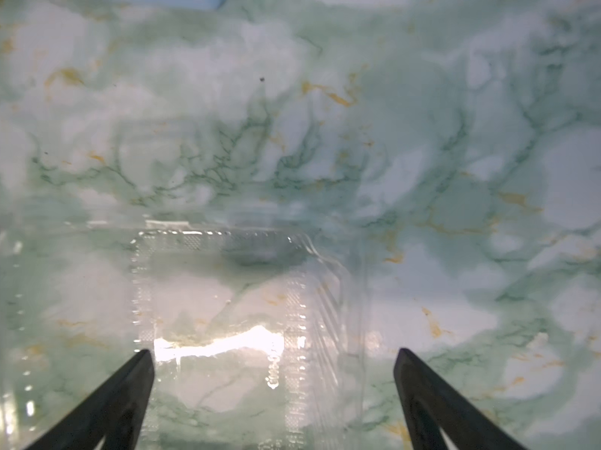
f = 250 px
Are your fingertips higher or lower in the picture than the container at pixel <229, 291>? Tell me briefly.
The fingertips are lower in the picture.
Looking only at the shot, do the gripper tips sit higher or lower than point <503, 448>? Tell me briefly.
In the shot, the gripper tips appear higher than point <503, 448>.
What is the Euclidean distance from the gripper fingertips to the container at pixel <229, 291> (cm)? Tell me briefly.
Around 5.1 centimetres, I'd say.
